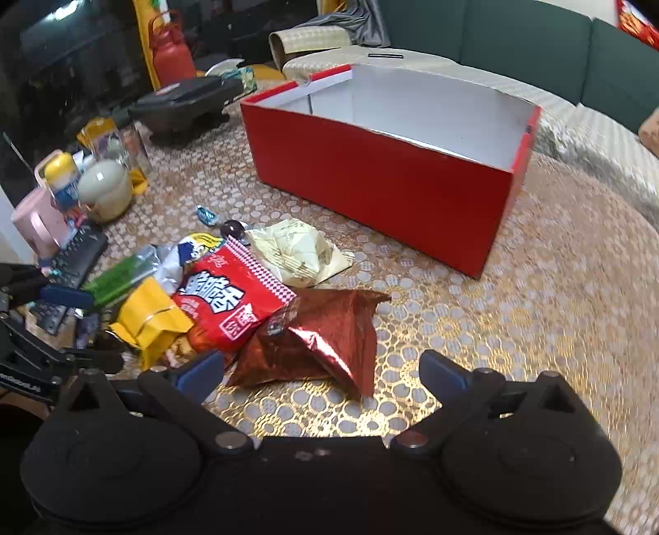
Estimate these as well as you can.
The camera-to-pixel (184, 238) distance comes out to 29.4 cm.
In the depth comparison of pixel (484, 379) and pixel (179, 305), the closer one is pixel (484, 379).
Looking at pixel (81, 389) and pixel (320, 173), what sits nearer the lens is pixel (81, 389).
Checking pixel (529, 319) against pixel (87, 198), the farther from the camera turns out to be pixel (87, 198).
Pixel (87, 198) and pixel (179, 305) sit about 27.7 cm from each other.
